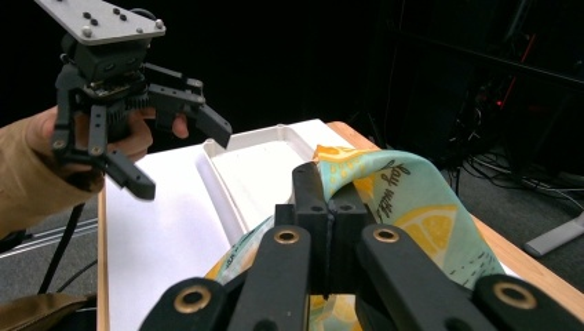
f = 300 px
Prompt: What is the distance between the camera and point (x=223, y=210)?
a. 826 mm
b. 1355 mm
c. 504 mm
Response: c

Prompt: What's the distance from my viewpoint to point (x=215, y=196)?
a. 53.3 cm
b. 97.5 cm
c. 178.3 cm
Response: a

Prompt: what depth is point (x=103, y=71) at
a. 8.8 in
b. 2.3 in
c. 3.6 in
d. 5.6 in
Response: a

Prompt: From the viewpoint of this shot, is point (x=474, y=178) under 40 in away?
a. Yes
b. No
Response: b

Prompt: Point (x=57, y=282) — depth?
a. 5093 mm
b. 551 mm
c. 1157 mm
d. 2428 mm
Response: c

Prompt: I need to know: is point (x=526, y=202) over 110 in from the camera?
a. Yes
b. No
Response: b

